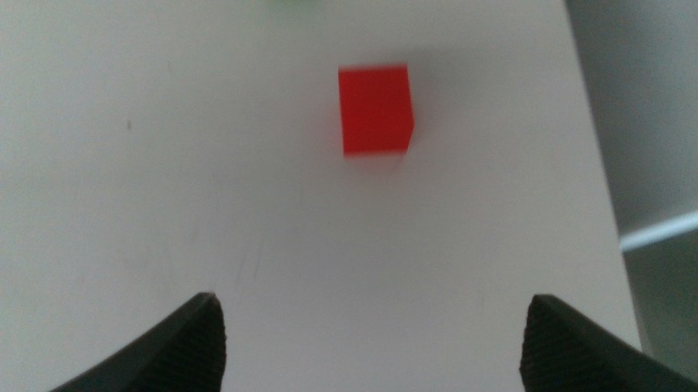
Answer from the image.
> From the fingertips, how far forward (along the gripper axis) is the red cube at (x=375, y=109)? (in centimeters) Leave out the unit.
23.7
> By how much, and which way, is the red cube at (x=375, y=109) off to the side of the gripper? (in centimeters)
right 1.2
